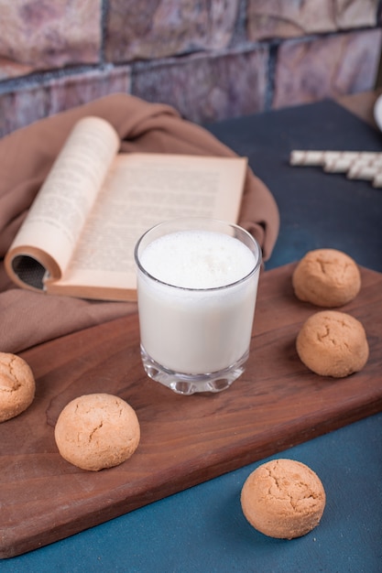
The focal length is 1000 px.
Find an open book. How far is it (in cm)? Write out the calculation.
Pixel: (113, 210)
Edges: (5, 264), (243, 157)
Size in pixels = √((243 - 5)² + (264 - 157)²) = 261 px
True size ≈ 20.9 cm
Distance = focal length · true size / size in pixels = 1000 · 20.9 / 261 = 80.1 cm
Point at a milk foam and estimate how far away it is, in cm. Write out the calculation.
Pixel: (198, 259)
Edges: (140, 257), (255, 261)
Size in pixels = √((255 - 140)² + (261 - 257)²) = 115 px
True size ≈ 7.0 cm
Distance = focal length · true size / size in pixels = 1000 · 7.0 / 115 = 60.9 cm
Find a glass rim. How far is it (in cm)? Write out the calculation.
Pixel: (191, 229)
Edges: (134, 252), (261, 254)
Size in pixels = √((261 - 134)² + (254 - 252)²) = 127 px
True size ≈ 7.7 cm
Distance = focal length · true size / size in pixels = 1000 · 7.7 / 127 = 60.6 cm
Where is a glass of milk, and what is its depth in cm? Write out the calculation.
Pixel: (197, 302)
Edges: (193, 392), (199, 220)
Size in pixels = √((199 - 193)² + (392 - 220)²) = 172 px
True size ≈ 10.6 cm
Distance = focal length · true size / size in pixels = 1000 · 10.6 / 172 = 61.6 cm
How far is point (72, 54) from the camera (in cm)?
93.8
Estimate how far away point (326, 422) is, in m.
0.619
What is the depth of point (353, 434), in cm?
62.6
